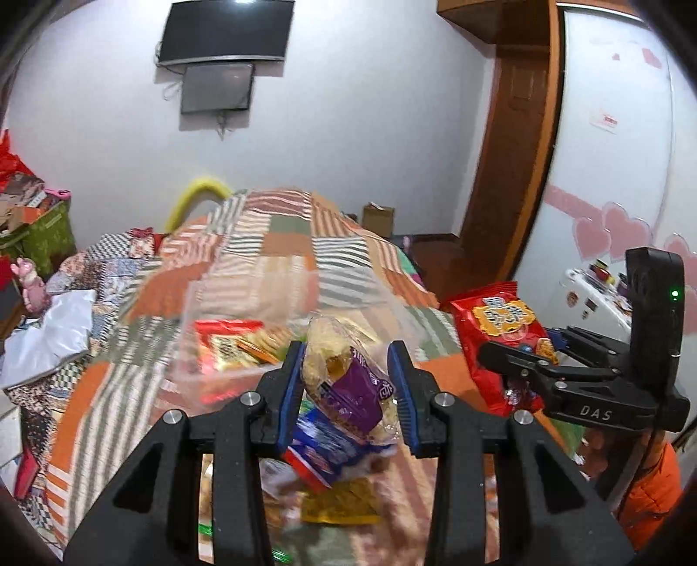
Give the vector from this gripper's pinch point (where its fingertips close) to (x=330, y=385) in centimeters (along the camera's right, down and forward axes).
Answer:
(-0.7, 0.3, -3.9)

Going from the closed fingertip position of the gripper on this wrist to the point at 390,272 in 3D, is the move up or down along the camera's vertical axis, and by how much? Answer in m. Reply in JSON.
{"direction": "up", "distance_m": 0.054}

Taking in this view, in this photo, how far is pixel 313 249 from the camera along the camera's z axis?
0.568 meters

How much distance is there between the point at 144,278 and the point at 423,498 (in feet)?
2.275

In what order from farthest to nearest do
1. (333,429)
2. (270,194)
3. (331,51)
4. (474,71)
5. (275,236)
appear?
(474,71)
(331,51)
(270,194)
(275,236)
(333,429)

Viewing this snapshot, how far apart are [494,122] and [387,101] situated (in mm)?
995

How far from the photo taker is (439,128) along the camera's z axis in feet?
5.814

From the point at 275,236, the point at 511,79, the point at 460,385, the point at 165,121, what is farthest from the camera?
the point at 511,79

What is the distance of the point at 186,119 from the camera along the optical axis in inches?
42.70

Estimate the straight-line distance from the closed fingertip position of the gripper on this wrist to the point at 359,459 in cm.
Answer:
10.4

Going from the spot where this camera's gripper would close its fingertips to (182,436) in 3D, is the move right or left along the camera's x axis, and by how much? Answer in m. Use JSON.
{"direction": "left", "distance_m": 0.046}

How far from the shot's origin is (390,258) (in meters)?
0.644

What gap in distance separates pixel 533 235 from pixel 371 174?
1.148 metres

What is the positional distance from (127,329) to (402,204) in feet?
6.585

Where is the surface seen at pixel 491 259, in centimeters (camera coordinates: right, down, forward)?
(119.4, -18.5, 202.4)

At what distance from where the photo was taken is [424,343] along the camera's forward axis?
36.3 centimetres

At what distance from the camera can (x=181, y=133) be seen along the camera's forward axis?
111.3 centimetres

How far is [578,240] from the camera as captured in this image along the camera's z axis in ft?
2.949

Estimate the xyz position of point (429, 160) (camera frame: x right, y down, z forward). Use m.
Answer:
(0.634, -0.960, 1.901)

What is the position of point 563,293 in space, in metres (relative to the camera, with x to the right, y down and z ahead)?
(0.753, 0.042, 0.723)

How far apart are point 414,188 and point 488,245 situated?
31.25 inches

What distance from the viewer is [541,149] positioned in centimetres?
94.3

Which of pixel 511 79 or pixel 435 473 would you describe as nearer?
pixel 435 473

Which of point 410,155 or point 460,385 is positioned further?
point 410,155

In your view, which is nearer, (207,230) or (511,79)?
(207,230)

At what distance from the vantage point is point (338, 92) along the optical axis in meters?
1.361

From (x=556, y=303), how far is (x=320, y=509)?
97.8 cm
